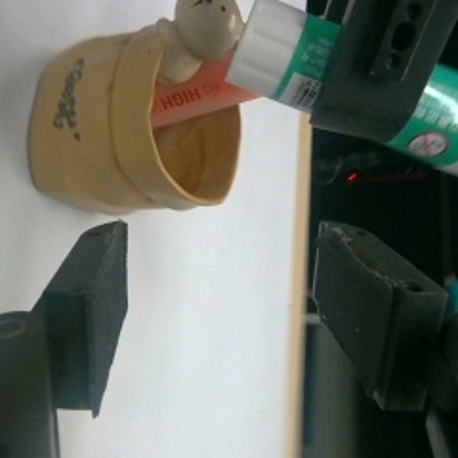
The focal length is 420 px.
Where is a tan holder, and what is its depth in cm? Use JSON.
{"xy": [130, 166], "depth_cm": 15.6}
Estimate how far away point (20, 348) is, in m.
0.06
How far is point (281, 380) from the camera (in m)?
0.41
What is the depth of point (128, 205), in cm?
18.3
